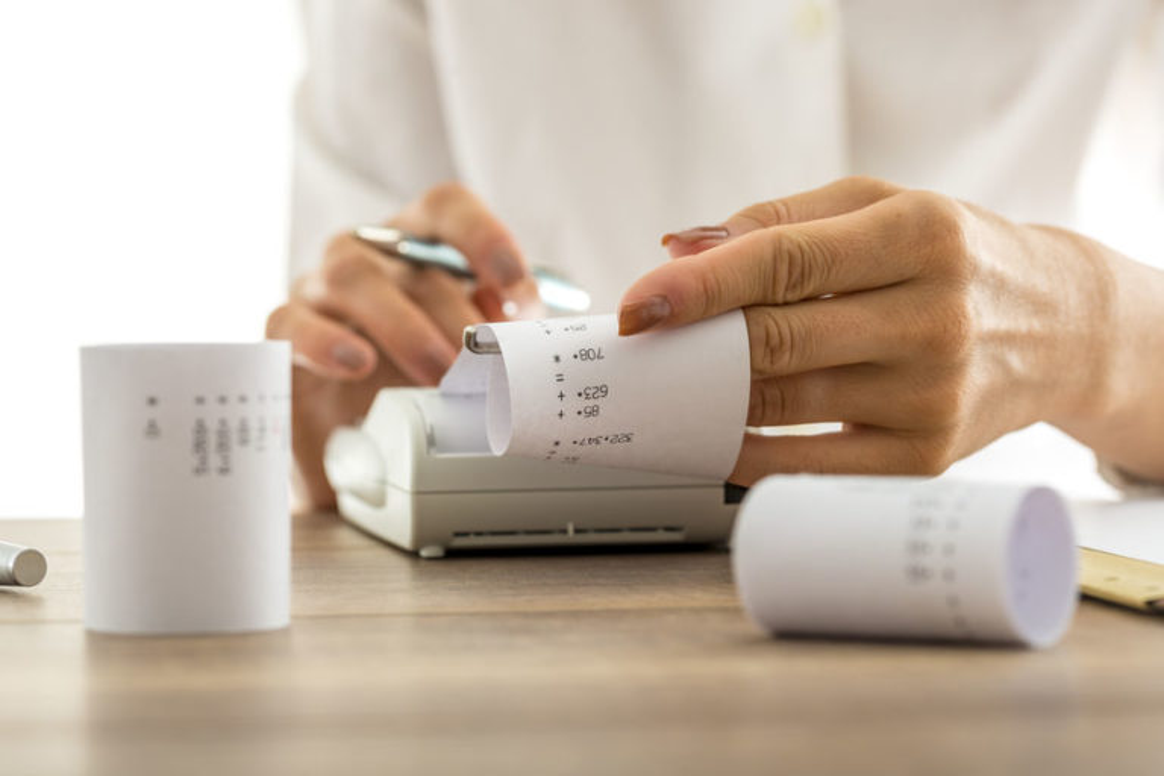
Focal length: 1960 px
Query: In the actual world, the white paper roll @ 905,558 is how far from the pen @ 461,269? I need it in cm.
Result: 27.7 cm.
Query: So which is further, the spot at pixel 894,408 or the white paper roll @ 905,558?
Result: The spot at pixel 894,408.
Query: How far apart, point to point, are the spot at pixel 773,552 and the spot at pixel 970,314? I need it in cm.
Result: 11.8 cm.
